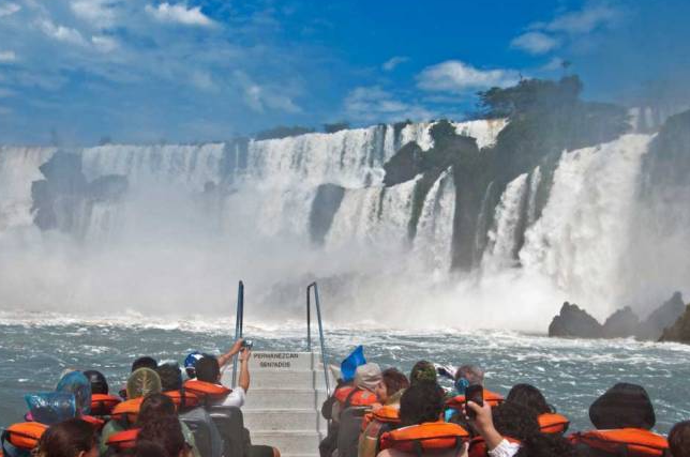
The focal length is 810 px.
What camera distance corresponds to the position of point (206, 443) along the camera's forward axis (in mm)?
4699

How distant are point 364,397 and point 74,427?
8.92 ft

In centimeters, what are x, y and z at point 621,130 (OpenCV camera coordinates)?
(2000, -709, 6086)

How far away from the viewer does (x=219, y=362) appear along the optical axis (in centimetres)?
667

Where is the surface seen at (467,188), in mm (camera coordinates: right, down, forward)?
(6434, -2065, 43487)

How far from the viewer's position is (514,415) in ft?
11.2

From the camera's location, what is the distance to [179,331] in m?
29.3

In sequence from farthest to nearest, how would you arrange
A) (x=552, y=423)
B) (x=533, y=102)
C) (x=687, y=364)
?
1. (x=533, y=102)
2. (x=687, y=364)
3. (x=552, y=423)

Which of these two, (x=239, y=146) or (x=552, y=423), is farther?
(x=239, y=146)

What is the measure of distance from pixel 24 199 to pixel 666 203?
55435mm

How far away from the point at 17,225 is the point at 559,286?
49.4 metres

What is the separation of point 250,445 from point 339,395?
0.76 metres

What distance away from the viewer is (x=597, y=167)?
36310 millimetres

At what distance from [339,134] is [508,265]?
21.2m

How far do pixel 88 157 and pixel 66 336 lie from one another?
40.1 m

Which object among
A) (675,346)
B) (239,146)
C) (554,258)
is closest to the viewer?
(675,346)

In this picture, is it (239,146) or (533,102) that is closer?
(239,146)

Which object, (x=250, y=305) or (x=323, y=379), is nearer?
(x=323, y=379)

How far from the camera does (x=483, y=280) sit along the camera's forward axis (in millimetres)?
38310

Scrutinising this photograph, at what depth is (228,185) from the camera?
57334 mm

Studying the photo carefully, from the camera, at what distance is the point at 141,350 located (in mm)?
22043

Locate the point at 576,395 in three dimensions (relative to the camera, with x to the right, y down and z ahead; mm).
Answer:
(4455, 3231, 15809)

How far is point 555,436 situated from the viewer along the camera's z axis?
7.50 ft
